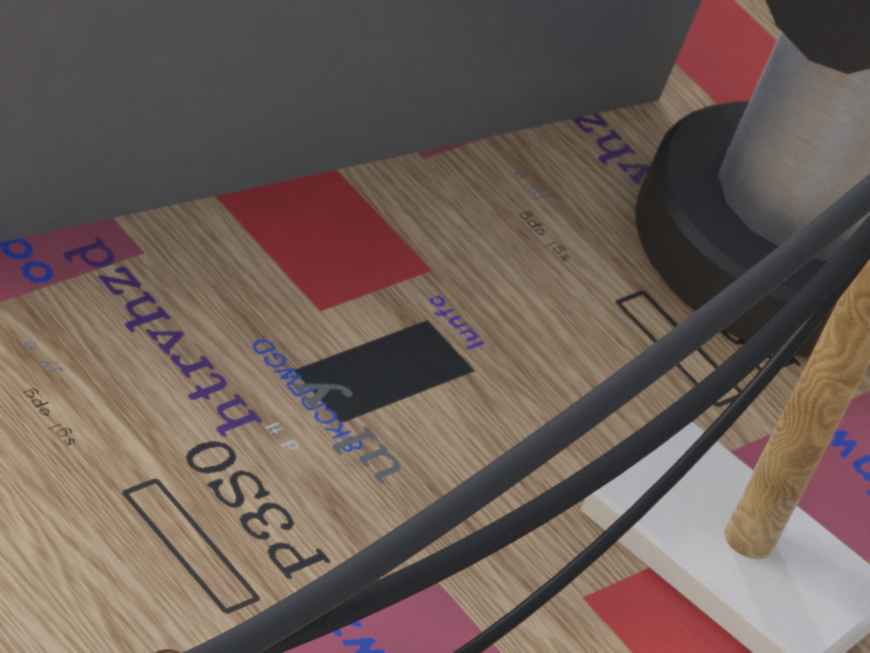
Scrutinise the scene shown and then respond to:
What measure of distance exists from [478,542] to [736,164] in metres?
0.42

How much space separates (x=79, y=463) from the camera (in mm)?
1424

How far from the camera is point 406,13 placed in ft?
5.05

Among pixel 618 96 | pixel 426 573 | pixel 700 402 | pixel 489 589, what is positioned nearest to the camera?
pixel 426 573

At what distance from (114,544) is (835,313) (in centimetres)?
28.1

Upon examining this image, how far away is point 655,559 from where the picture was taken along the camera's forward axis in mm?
1466

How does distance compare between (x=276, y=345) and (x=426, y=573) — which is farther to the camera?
(x=276, y=345)

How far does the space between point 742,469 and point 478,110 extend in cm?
21.4

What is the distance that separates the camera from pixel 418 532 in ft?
3.76

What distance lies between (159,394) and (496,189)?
21.7 centimetres

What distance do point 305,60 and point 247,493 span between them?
192 mm

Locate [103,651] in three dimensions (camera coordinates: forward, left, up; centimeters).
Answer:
(136.0, 12.0, -11.7)

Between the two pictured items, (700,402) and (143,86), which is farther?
(143,86)

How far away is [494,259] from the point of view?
1578 millimetres

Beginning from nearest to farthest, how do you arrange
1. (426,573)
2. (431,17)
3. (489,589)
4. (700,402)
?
(426,573), (700,402), (489,589), (431,17)

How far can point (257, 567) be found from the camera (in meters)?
1.41

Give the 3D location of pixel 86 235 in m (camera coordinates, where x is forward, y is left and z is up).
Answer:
(1.517, 0.141, 0.037)

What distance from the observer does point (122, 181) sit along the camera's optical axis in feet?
4.97

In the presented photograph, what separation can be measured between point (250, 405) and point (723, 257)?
0.22 m

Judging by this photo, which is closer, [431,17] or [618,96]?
[431,17]

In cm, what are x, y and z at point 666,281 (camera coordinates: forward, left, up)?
(159.2, -9.8, 1.9)

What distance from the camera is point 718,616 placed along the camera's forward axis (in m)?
1.46

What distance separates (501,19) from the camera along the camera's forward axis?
1578 mm
